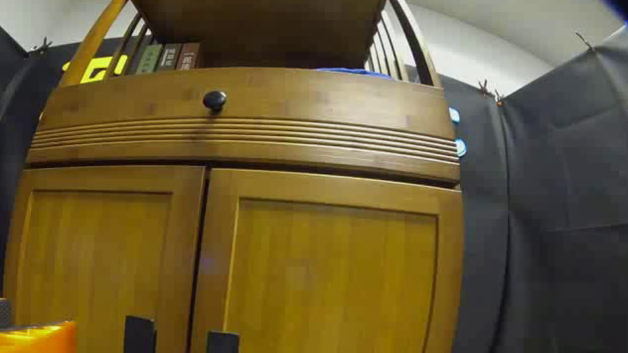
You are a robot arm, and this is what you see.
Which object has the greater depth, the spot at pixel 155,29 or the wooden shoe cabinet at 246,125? The more distant is the spot at pixel 155,29.
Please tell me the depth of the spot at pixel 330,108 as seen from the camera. I'd say 38.1 cm.
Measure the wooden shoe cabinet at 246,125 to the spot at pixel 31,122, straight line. 96.8 cm or so.
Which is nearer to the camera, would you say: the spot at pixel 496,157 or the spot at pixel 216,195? The spot at pixel 216,195, it seems.
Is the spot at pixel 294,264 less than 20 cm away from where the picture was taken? No
